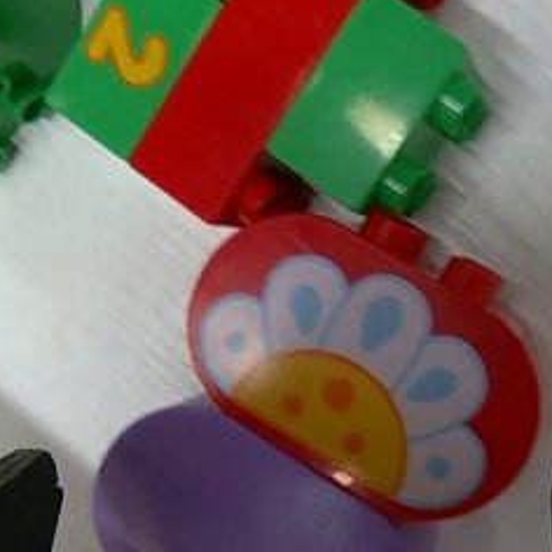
Cutting a strip off one side of this photo to lose the purple rounded brick at pixel x=260, y=543 but keep the red flower brick at pixel x=363, y=370, which side should I cut, right or left? -> Left.
A vertical line starts at the photo's centre and slides sideways. To reach a side edge without ever crossing the red flower brick at pixel x=363, y=370, which way should it slide, left or right? -> Left.
